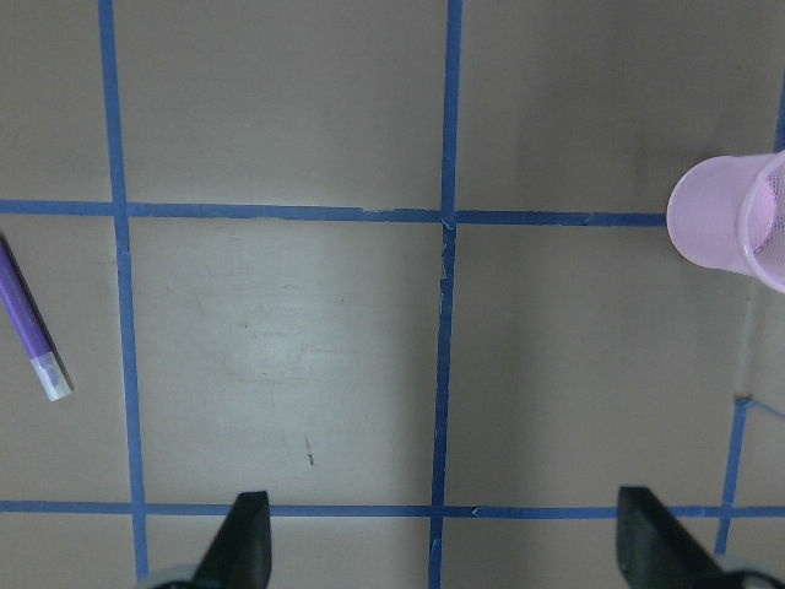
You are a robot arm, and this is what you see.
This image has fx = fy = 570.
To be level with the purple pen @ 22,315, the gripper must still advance 10.2 inches.
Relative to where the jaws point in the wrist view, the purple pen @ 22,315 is 0.5 inches up.
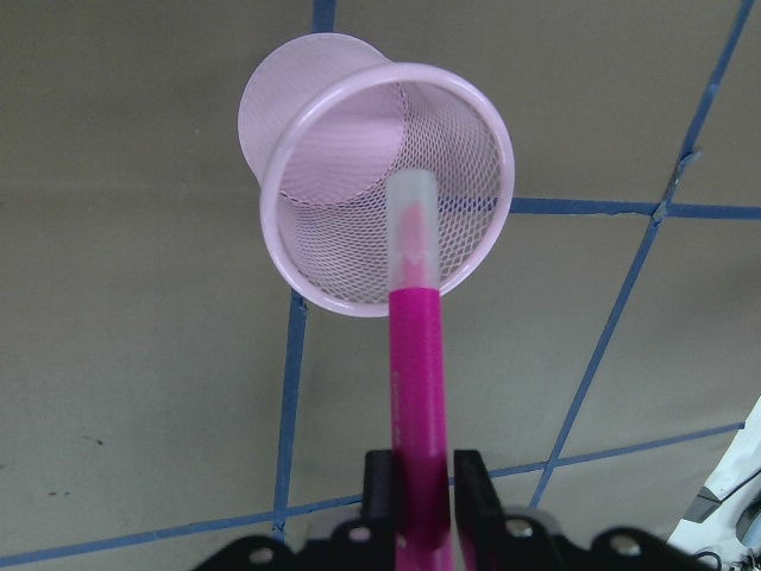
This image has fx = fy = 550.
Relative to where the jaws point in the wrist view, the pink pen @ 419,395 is 1.1 inches up.
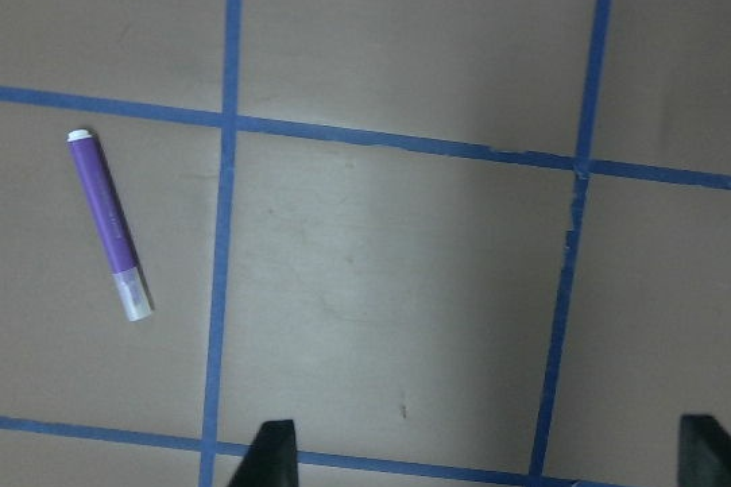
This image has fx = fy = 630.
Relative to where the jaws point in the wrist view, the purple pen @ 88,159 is 2.3 inches up.
